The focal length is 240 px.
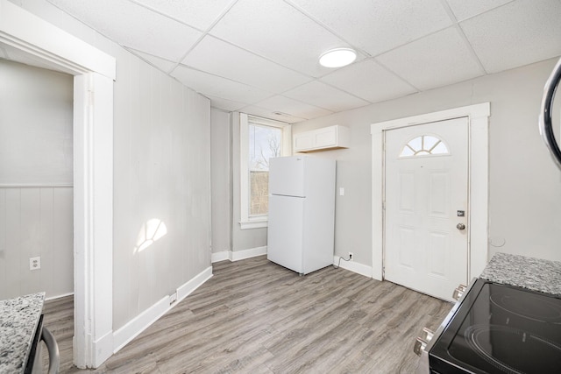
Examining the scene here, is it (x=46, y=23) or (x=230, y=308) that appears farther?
(x=230, y=308)

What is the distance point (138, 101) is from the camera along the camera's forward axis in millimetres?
2021

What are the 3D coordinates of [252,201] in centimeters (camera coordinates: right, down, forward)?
(-48, 23, 409)

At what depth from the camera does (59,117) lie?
2.50 metres

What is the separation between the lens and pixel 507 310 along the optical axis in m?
0.81

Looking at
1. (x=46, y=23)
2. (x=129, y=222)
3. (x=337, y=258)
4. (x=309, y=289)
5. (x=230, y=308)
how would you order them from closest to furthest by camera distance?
(x=46, y=23), (x=129, y=222), (x=230, y=308), (x=309, y=289), (x=337, y=258)

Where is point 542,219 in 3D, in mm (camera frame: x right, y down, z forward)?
(2206, 273, 2061)

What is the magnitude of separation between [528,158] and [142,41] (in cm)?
328

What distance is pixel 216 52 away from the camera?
1.94m

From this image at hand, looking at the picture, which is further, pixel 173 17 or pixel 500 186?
pixel 500 186

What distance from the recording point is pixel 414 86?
2.59 m

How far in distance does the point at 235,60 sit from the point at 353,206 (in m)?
2.37

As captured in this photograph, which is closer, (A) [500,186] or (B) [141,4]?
(B) [141,4]

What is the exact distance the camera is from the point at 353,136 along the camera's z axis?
3.41 metres

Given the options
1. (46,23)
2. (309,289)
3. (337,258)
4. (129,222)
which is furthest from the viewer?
(337,258)

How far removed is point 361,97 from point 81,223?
296cm

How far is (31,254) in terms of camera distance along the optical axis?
2379 millimetres

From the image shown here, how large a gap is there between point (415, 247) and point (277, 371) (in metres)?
2.09

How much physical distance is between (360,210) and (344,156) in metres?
0.81

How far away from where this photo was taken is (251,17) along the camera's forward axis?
1.52m

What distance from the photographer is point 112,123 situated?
1.77 meters

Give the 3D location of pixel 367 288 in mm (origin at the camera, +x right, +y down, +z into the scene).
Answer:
(1039, 1212, 2912)

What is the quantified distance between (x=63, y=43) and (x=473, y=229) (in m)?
3.57
